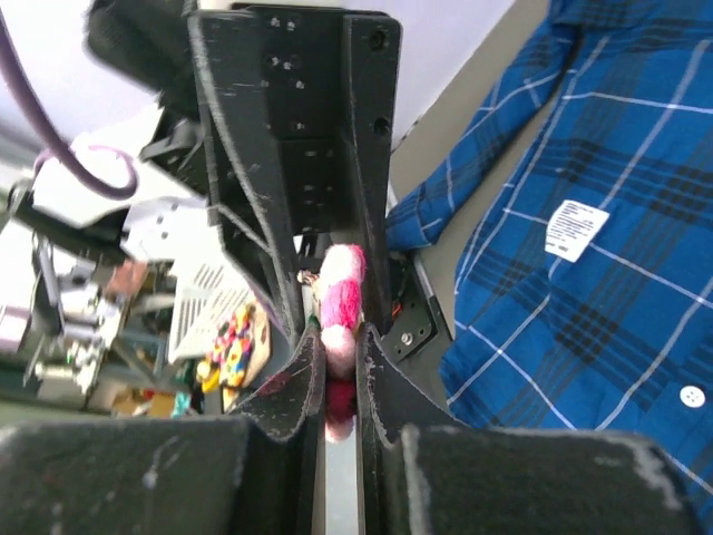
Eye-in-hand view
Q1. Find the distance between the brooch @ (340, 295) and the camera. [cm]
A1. ~12.7 centimeters

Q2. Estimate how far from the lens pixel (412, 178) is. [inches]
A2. ~24.8 inches

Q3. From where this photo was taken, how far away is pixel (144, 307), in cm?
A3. ~292.4 centimeters

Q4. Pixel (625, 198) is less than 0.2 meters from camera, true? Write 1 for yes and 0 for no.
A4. 0

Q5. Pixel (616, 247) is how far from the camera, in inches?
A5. ~13.6 inches

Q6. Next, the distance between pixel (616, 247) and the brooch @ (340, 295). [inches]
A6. ~12.1 inches

